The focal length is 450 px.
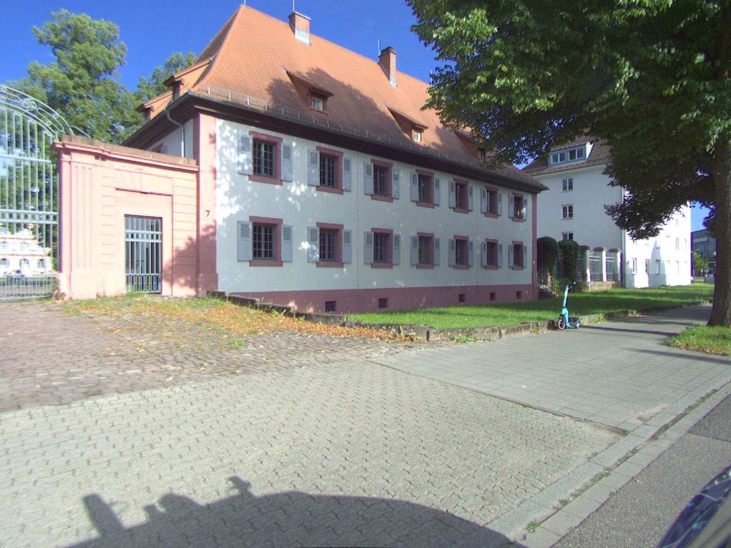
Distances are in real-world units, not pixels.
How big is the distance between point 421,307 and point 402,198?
572 cm

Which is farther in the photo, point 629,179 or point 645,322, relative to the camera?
point 629,179

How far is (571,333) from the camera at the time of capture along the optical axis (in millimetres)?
11078

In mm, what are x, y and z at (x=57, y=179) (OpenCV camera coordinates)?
(-8764, -2582, 12555)

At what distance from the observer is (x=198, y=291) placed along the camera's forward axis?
14.8 meters

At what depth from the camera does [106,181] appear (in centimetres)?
1308

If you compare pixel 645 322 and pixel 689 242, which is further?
pixel 689 242

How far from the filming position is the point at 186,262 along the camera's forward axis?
14.7 metres

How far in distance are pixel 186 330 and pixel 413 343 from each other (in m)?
4.54

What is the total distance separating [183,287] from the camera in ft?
48.0

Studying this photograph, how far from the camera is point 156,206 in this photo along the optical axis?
14164 millimetres

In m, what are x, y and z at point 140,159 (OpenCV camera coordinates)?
(-6.90, -3.38, 13.63)

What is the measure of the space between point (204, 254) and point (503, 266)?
1879 cm

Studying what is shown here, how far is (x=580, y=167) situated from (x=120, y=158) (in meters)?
43.3

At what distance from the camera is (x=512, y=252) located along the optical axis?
28316 millimetres

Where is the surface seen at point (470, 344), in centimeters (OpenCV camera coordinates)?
(208, 134, 909)

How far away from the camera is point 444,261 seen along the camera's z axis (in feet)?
78.1

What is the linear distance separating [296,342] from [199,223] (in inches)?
323

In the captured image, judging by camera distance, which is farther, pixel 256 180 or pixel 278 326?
pixel 256 180

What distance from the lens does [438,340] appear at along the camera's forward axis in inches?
382

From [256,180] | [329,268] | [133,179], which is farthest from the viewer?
[329,268]

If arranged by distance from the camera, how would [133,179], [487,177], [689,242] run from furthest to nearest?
[689,242] > [487,177] > [133,179]

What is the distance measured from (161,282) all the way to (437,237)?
13.7 m
